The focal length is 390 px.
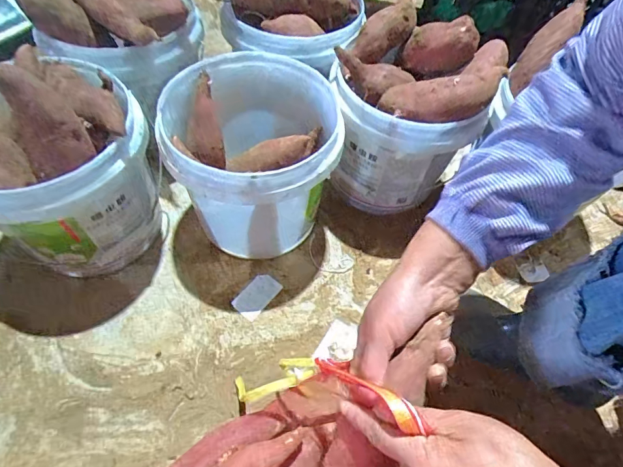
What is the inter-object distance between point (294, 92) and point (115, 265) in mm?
336

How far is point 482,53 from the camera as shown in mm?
482

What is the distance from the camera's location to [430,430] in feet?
0.867

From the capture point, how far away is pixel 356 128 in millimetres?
479

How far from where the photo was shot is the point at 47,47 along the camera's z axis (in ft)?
1.610

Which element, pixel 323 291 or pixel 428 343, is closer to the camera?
pixel 428 343

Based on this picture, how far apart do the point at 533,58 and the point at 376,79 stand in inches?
7.73

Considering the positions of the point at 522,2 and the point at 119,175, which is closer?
the point at 119,175

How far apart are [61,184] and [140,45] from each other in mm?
218

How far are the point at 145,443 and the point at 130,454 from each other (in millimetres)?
16

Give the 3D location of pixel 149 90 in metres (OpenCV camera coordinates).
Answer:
(-0.226, -0.199, 0.547)

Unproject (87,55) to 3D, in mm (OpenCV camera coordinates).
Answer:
(-270, -215, 472)

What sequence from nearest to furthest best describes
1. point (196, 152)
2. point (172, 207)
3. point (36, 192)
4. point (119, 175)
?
point (36, 192), point (119, 175), point (196, 152), point (172, 207)

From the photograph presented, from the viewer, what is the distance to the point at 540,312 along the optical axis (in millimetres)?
344

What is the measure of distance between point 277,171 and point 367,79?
203 mm

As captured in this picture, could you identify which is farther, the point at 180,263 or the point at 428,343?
the point at 180,263

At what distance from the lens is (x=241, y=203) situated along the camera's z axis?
40.5cm

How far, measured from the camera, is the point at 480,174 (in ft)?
1.003

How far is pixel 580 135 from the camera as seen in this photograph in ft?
0.897

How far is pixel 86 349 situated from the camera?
1.556 ft

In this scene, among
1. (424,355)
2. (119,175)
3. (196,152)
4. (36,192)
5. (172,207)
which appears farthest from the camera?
(172,207)

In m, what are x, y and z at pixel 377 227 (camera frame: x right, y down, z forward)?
(0.101, -0.008, 0.596)

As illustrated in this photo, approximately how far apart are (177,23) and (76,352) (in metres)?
0.429
